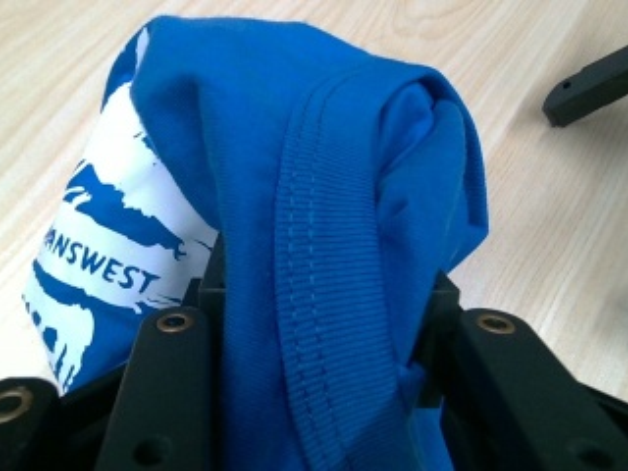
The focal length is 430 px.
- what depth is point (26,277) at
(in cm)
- 15.8 centimeters
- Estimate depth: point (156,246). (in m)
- 0.094 meters
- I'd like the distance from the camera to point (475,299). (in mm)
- 172 millimeters
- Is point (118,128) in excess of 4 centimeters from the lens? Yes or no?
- yes
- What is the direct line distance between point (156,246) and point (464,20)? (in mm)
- 207 millimeters
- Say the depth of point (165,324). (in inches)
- 2.9 inches
